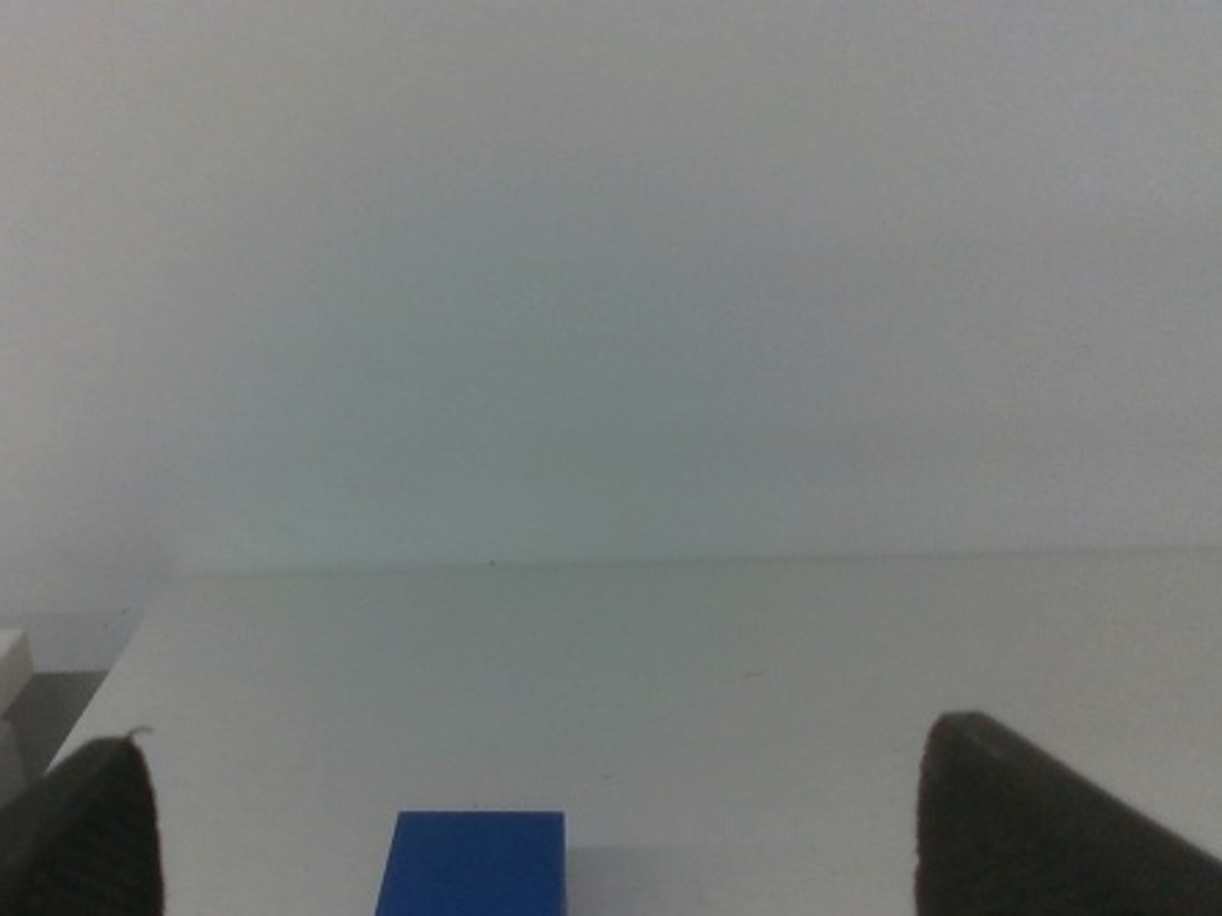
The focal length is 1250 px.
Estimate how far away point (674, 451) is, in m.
0.635
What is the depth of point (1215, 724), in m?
0.493
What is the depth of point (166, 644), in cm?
60.0
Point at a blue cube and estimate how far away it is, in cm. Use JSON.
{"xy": [470, 914], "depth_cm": 34.3}
